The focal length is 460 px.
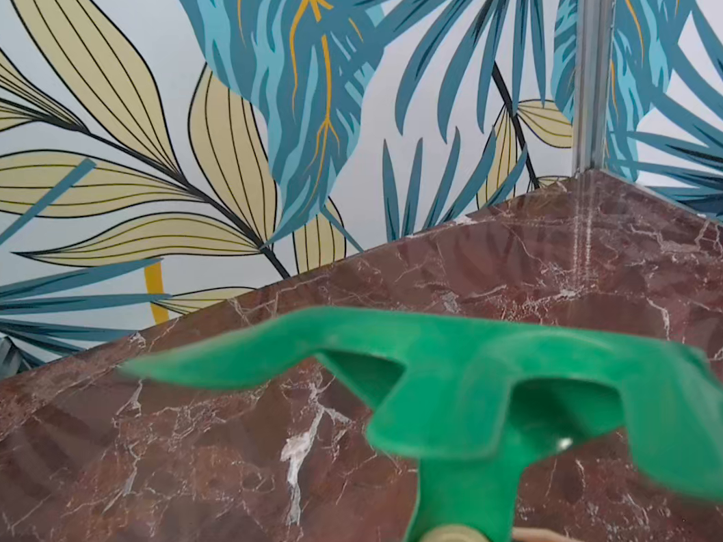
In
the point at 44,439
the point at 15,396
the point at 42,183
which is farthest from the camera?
the point at 42,183

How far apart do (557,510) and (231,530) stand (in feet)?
0.657

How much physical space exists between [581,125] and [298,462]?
1.802 ft

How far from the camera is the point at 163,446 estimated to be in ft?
1.223

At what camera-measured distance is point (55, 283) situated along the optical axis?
547mm

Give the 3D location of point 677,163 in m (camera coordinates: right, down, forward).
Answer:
(0.375, -0.120, 0.493)

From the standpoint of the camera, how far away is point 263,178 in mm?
550

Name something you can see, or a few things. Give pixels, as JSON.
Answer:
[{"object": "dark-green rake", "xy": [467, 396]}]

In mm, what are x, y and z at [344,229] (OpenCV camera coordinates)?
(-15, -47, 603)

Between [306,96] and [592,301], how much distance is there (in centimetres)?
35.5

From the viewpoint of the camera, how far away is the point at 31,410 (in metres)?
0.448

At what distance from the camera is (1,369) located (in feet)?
1.751

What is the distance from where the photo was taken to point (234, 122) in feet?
1.703

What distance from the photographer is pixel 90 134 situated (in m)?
0.496

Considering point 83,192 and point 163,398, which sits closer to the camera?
point 163,398

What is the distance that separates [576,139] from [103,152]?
0.563 m

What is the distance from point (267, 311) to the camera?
49.0cm

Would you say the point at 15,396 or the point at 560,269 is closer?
the point at 560,269
